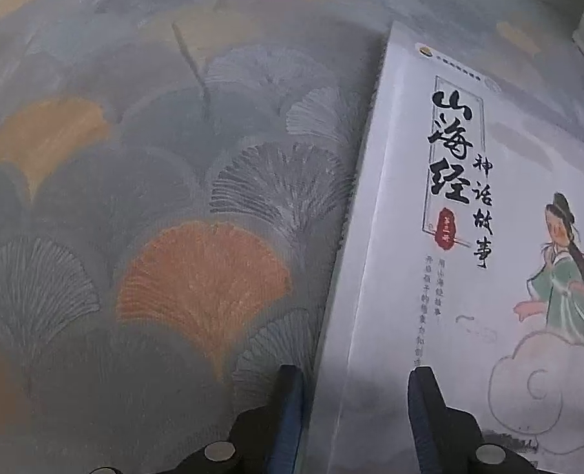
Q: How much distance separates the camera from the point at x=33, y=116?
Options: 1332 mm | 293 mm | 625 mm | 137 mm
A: 137 mm
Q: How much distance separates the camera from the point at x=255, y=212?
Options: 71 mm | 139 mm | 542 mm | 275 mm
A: 139 mm
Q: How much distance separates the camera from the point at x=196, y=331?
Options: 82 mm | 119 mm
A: 119 mm
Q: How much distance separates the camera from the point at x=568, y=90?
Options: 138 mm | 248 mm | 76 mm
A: 248 mm
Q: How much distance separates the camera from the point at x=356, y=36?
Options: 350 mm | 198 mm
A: 198 mm
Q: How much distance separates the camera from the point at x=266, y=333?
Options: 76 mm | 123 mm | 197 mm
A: 123 mm
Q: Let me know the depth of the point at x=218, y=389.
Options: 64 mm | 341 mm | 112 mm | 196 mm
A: 112 mm
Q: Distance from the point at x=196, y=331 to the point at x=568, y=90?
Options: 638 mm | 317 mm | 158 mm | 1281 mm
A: 317 mm
